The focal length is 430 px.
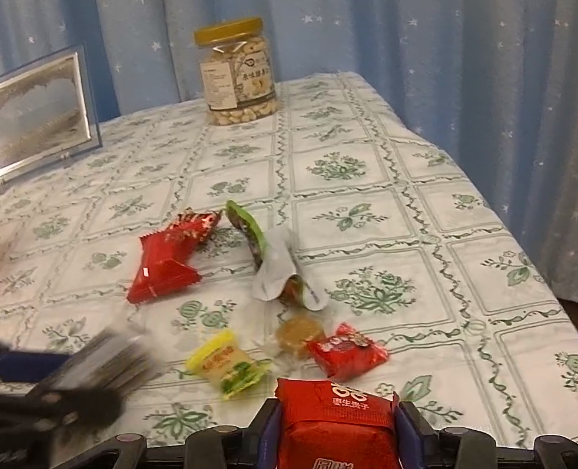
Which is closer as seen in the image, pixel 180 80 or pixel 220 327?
pixel 220 327

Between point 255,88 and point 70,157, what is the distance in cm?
29.2

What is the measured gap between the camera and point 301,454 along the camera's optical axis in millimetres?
118

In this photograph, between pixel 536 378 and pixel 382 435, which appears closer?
pixel 382 435

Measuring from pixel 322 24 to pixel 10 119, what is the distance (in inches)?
21.90

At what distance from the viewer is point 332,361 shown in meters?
0.195

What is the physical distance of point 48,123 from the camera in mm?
585

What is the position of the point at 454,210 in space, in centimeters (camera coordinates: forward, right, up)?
(31.7, 12.4, 2.0)

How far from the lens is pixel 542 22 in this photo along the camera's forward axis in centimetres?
76.4

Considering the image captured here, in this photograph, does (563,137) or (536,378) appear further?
(563,137)

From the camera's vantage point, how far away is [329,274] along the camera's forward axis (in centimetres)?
27.6

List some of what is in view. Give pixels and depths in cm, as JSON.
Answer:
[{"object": "yellow candy", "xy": [225, 363], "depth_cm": 21.4}, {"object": "large red packet", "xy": [166, 263], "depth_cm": 27.6}, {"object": "brown candy", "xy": [299, 334], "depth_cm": 21.9}, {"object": "nut jar", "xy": [237, 72], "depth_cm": 54.9}, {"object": "green packet", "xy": [252, 234], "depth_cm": 28.0}, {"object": "small red candy", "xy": [349, 357], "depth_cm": 19.7}]

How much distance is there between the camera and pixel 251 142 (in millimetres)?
503

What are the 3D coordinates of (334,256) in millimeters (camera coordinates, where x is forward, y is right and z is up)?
(292, 30, -15)

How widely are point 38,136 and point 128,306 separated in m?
0.453

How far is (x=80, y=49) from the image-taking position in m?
0.576

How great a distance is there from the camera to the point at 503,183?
89.2 cm

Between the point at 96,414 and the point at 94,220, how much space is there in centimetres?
26.9
